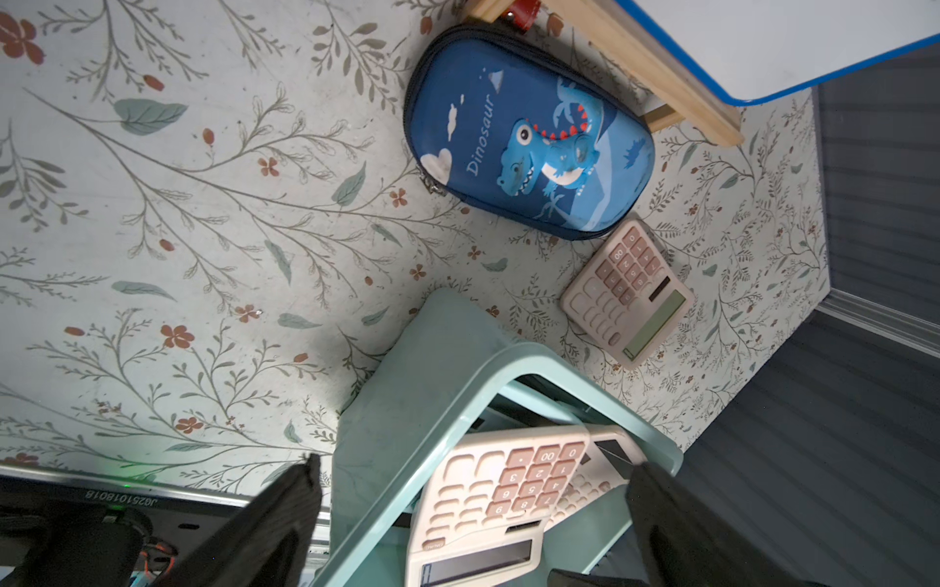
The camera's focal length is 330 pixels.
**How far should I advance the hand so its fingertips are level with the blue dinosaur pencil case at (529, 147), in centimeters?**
19.6

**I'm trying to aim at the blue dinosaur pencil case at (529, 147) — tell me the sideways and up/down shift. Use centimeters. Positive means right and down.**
(4.4, -6.8)

